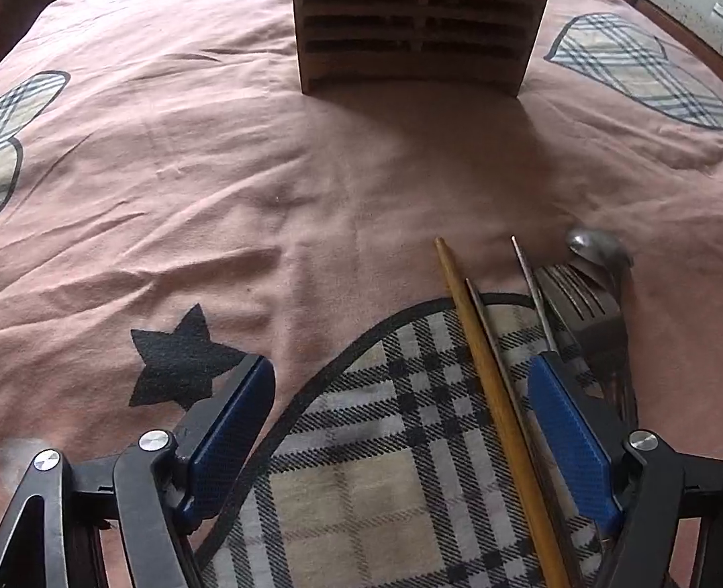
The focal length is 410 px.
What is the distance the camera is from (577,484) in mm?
77

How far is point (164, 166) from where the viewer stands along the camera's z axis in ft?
0.623

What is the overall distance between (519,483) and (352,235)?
0.374 feet

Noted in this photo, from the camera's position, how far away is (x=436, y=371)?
14.1cm

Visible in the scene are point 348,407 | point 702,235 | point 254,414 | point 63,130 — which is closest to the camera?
point 254,414

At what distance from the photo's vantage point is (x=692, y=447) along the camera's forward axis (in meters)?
0.120

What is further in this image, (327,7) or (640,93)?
(640,93)

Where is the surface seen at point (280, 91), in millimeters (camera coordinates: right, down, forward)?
(-50, -119, 224)

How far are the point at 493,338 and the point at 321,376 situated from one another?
2.46 inches

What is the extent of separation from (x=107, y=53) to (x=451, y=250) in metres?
0.332

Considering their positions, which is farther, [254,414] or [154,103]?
[154,103]

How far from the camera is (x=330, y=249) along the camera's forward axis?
0.165 metres

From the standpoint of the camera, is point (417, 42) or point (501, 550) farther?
point (417, 42)

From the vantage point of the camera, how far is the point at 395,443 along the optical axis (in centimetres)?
13.0

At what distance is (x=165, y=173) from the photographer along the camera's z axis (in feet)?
0.614

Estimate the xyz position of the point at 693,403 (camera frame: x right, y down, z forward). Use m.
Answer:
(0.137, 0.051, 0.129)

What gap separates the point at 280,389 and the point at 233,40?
0.258m

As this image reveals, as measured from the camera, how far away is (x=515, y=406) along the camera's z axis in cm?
13.2

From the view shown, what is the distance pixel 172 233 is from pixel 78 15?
44.0 centimetres

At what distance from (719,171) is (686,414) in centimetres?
19.2

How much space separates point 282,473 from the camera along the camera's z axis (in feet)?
0.409

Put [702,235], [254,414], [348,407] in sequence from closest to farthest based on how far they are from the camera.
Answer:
1. [254,414]
2. [348,407]
3. [702,235]

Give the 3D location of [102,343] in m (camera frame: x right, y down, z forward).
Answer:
(-0.101, 0.022, 0.138)
